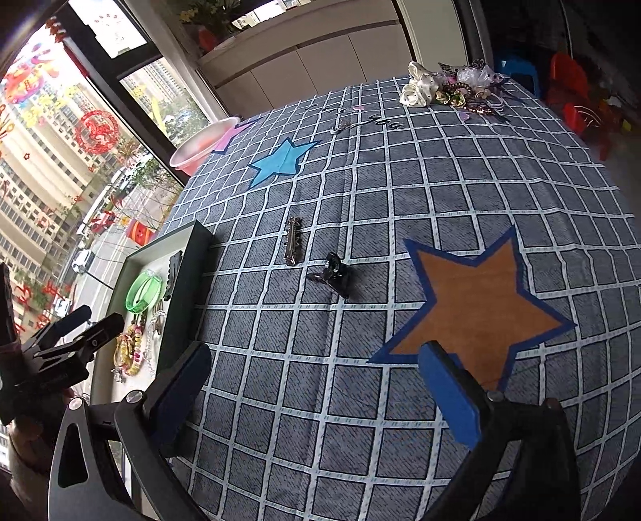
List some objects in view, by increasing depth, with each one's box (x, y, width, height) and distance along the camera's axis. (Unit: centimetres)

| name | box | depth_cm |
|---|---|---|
| black hair clip | [306, 252, 45, 47] | 19.3 |
| white scrunchie | [399, 61, 40, 46] | 27.4 |
| dark green tray | [90, 221, 123, 183] | 28.2 |
| black hair clip | [163, 250, 19, 51] | 31.0 |
| green bracelet | [125, 270, 37, 44] | 32.6 |
| pink plastic basin | [170, 117, 70, 59] | 104.9 |

